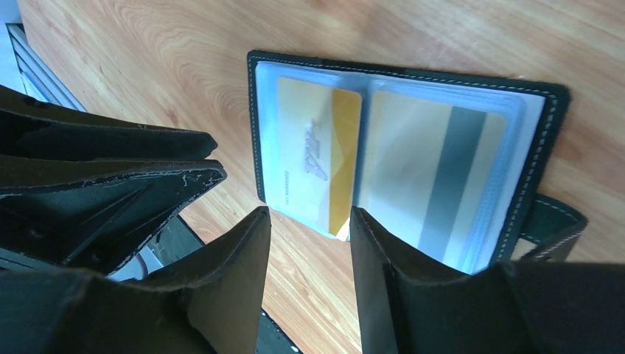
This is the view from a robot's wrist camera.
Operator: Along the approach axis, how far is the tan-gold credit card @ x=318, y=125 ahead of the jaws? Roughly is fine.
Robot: About 5 cm
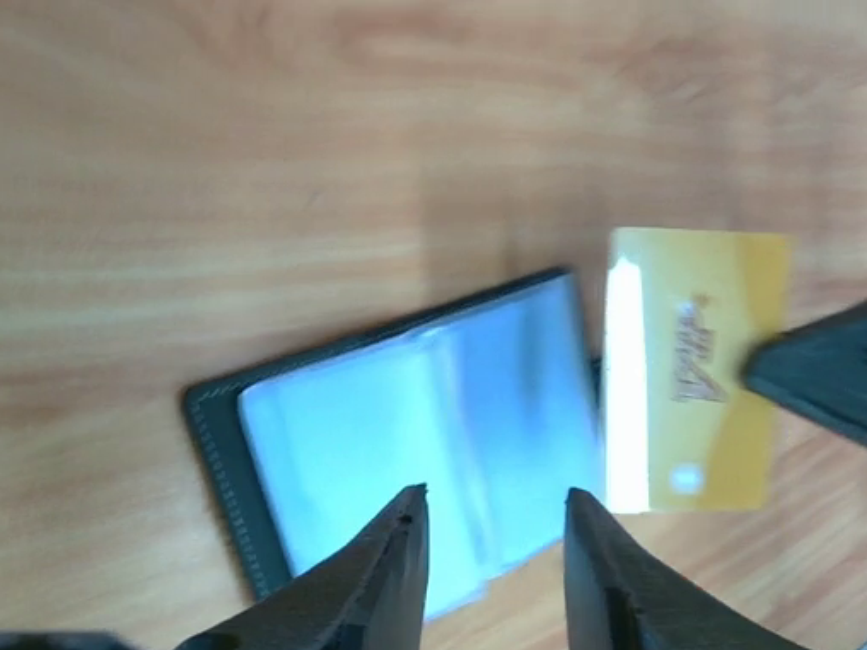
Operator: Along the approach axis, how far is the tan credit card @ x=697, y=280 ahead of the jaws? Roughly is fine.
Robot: About 8 cm
